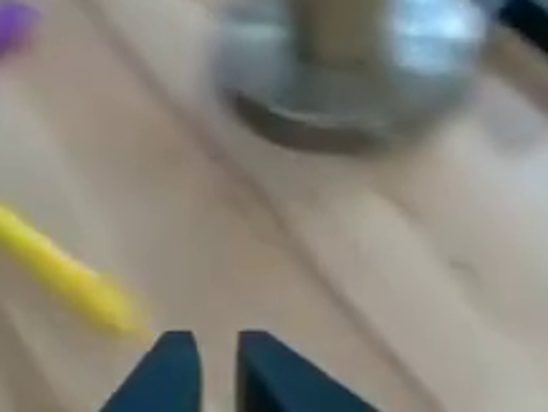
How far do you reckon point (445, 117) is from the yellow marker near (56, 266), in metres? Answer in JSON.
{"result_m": 0.154}
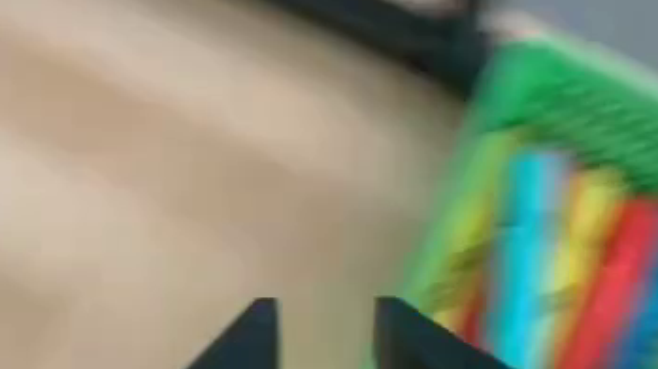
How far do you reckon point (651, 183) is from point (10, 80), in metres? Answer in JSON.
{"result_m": 0.250}
